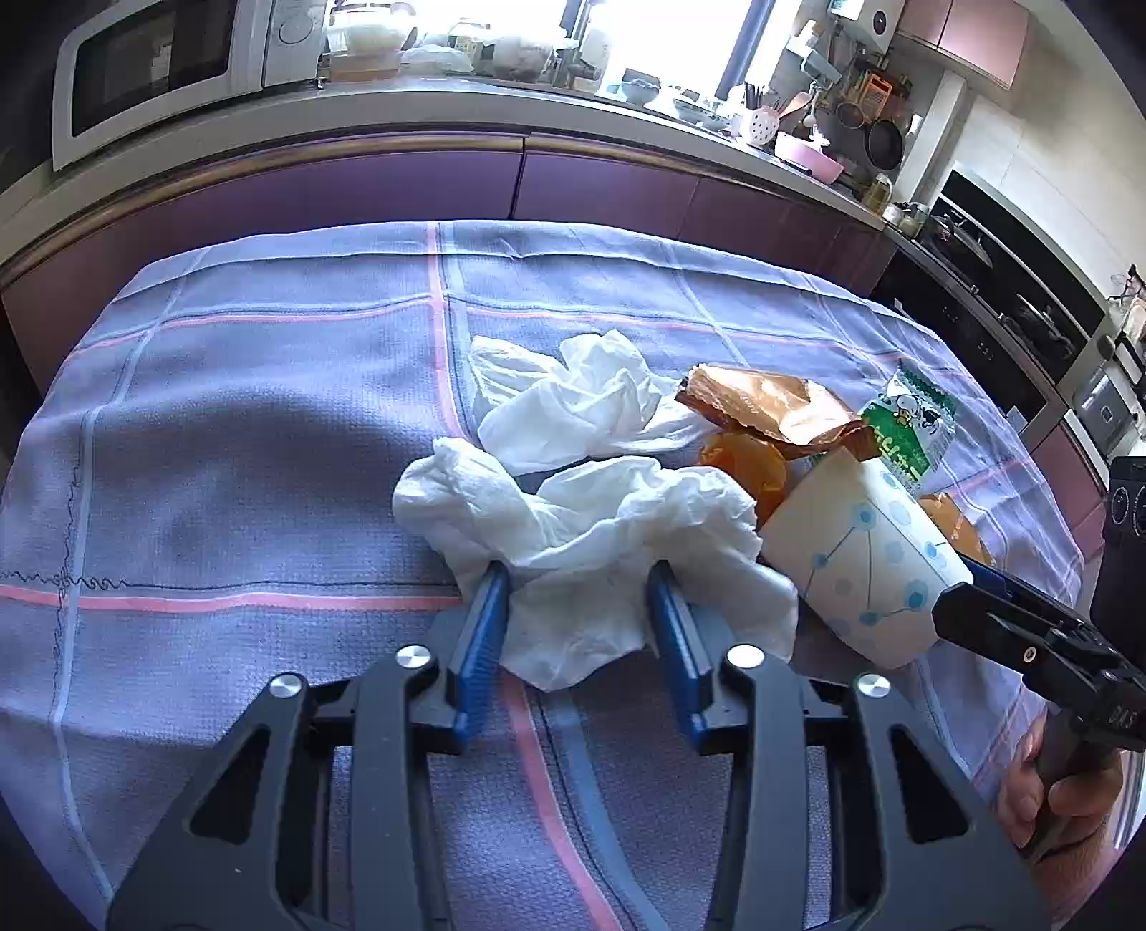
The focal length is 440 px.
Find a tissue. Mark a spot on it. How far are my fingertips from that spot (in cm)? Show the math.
Where the fingertips would meet: at (577, 579), depth ≈ 13.1 cm
Tissue: at (579, 544), depth ≈ 10.6 cm
Forward = object depth - fingertip depth = 10.6 - 13.1 = -2.5 cm
Right of the fingertips ≈ 0.0 cm
Down from the fingertips ≈ -1.5 cm
Total distance = sqrt(forward^2 + right^2 + down^2) = sqrt((-2.5)^2 + 0.0^2 + (-1.5)^2) = 2.9 cm
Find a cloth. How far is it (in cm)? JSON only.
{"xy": [288, 373], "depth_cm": 14.0}
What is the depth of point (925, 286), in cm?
100.1
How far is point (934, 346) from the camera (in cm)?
42.7
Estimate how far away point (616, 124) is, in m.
0.462
